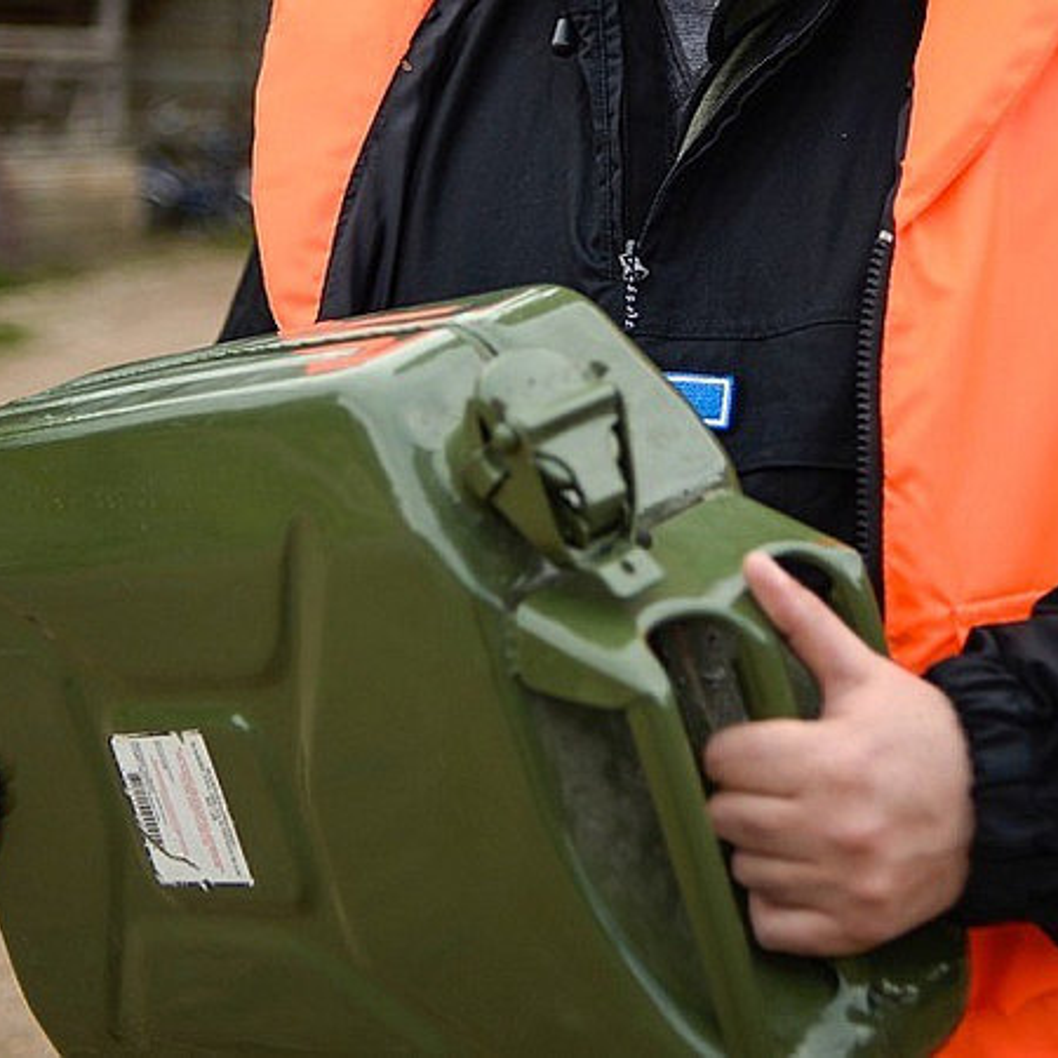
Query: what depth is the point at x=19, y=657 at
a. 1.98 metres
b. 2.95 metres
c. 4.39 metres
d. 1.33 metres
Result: d
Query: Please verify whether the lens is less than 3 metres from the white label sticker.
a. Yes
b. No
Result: a
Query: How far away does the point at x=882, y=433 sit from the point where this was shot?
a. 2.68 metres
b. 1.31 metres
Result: b
